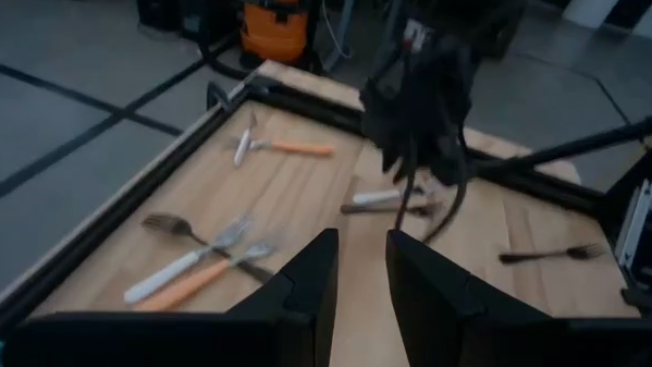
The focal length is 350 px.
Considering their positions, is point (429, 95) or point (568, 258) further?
point (568, 258)

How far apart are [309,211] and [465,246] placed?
0.810 feet

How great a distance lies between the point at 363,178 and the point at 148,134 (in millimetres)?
1642

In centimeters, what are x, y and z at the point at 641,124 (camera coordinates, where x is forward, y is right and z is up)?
(54.2, 50.4, 9.4)

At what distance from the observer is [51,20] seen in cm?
258.7

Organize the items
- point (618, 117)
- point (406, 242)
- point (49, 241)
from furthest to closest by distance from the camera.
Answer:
point (618, 117) > point (49, 241) > point (406, 242)

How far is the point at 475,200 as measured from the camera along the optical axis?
62.5 centimetres

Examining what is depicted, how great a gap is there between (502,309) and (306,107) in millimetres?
682

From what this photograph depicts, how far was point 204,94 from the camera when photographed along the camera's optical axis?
2.273m

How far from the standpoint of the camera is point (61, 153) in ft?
5.487

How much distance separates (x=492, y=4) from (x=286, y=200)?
1.170 ft

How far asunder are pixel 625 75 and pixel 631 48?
116.4 cm

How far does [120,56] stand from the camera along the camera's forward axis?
7.922 ft

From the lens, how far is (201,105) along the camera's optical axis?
2183 mm

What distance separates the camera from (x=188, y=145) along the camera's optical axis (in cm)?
56.7

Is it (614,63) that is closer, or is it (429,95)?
(429,95)

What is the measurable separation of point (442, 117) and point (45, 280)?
1.411 feet

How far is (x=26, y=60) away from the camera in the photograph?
7.096 feet

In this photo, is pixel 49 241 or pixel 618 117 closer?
pixel 49 241

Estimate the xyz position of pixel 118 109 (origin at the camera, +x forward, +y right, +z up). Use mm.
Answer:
(1993, -1159, 413)

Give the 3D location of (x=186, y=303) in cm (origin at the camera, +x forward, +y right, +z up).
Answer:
(38.9, -15.3, -13.2)

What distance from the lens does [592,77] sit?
413.6 cm

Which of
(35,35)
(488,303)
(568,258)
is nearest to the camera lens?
(488,303)
